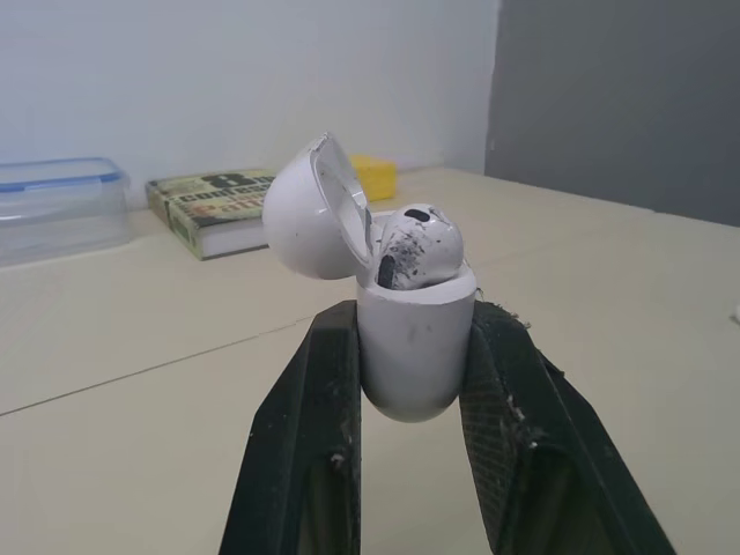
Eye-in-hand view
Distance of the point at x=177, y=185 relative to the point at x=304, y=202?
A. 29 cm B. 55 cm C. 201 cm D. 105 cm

B. 55 cm

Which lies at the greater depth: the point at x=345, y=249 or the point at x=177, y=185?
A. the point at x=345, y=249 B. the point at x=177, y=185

B. the point at x=177, y=185

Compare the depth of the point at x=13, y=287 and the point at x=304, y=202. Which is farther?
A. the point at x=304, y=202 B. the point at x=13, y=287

B. the point at x=13, y=287

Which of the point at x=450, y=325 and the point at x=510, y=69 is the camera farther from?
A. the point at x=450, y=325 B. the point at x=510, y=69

B. the point at x=510, y=69

